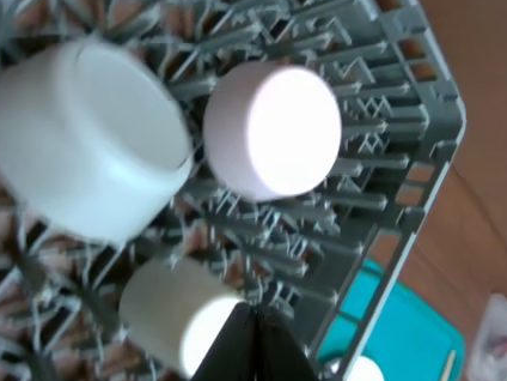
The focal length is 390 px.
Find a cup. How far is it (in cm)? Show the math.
Location: (178, 315)
Edge pixels: (146, 350), (202, 266)
Size in pixels = √((202 - 146)² + (350 - 266)²) = 101 px
Physical size ≈ 6.6 cm
Depth = focal length · physical size / size in pixels = 390 · 6.6 / 101 = 25.5 cm
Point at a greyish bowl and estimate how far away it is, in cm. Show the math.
Location: (83, 140)
Edge pixels: (15, 66), (159, 210)
Size in pixels = √((159 - 15)² + (210 - 66)²) = 204 px
Physical size ≈ 10.3 cm
Depth = focal length · physical size / size in pixels = 390 · 10.3 / 204 = 19.7 cm
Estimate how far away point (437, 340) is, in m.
0.659
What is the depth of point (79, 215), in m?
0.191
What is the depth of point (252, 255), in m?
0.362
